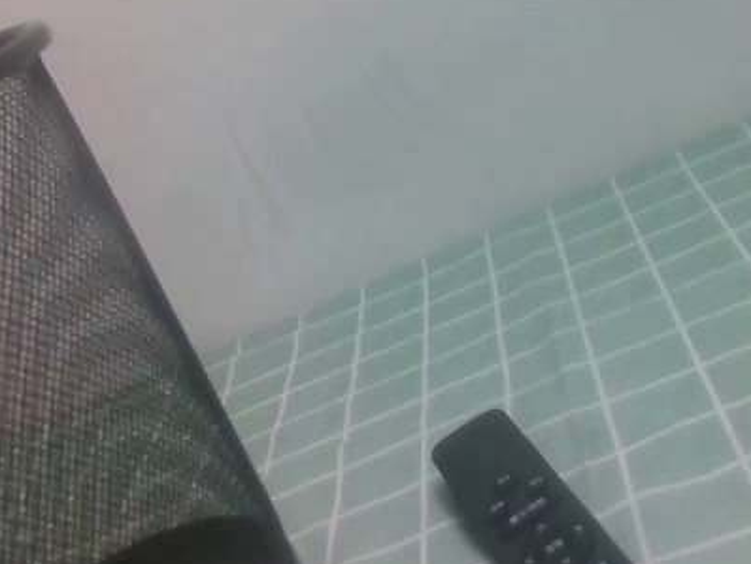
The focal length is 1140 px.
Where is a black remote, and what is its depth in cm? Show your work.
Position in the image: (548, 544)
Edges: (498, 563), (575, 499)
Size in the image = √((575 − 498)² + (563 − 499)²) = 100 px
True size ≈ 4.1 cm
Distance = focal length × true size / size in the image = 1140 × 4.1 / 100 = 46.7 cm
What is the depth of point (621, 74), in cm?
77.9
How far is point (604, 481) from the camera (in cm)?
51.1
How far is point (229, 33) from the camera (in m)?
0.730
